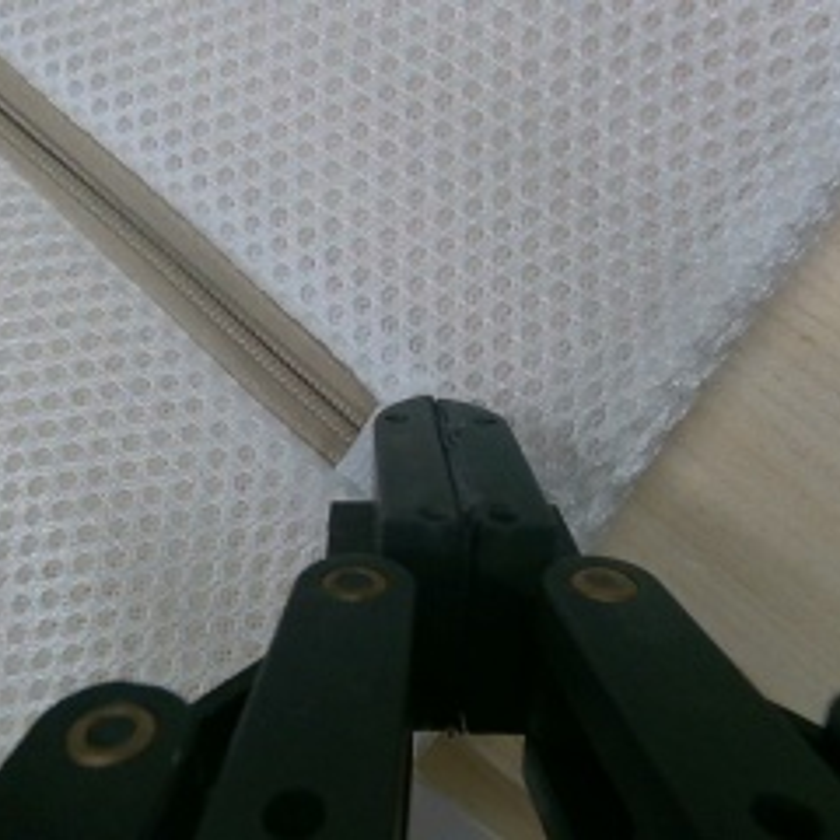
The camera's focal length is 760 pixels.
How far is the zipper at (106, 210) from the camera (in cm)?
13.0
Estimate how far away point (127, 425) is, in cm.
12.2
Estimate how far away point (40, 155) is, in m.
0.130
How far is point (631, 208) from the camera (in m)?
0.109
